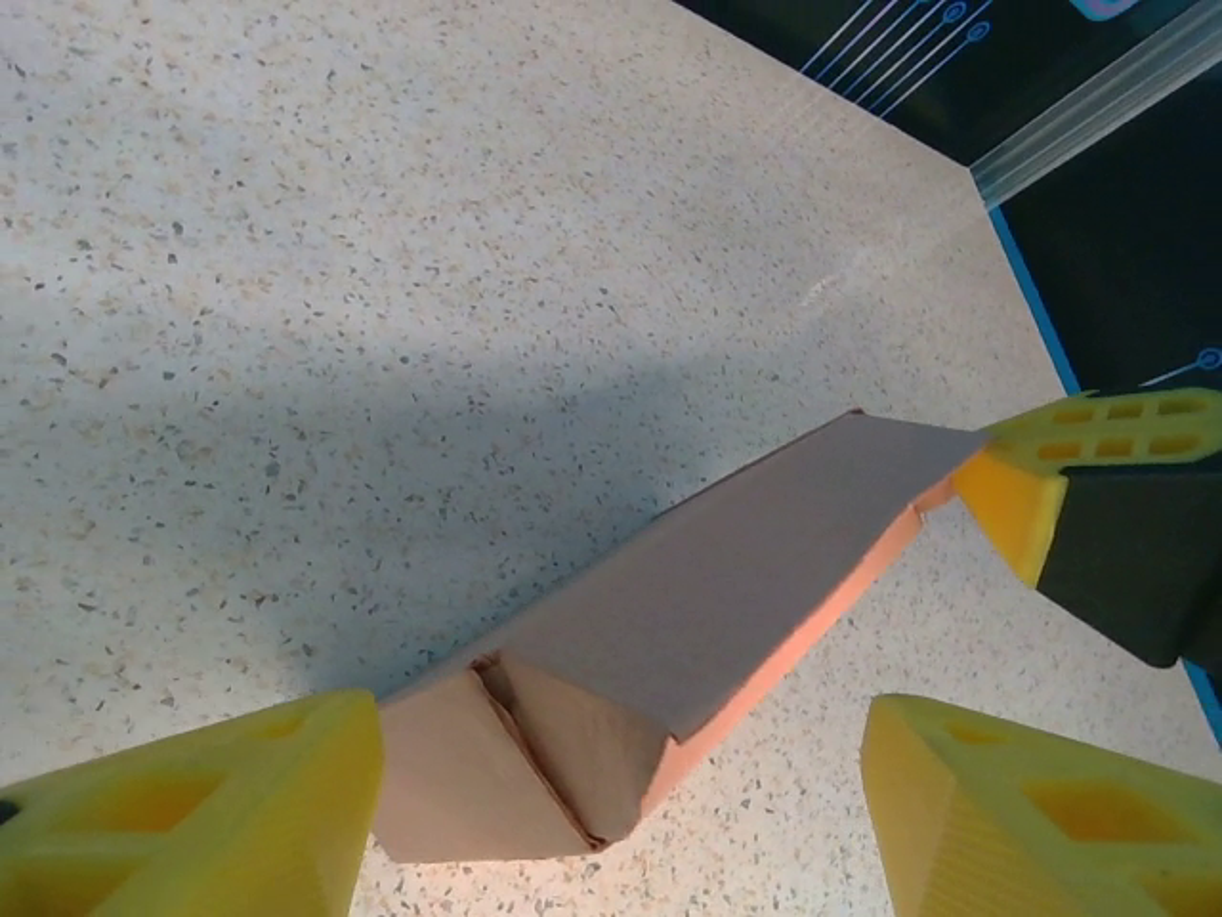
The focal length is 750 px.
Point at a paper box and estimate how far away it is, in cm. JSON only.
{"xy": [531, 749], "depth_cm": 14.0}
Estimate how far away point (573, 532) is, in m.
0.28
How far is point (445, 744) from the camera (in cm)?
15.4
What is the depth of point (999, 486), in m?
0.19
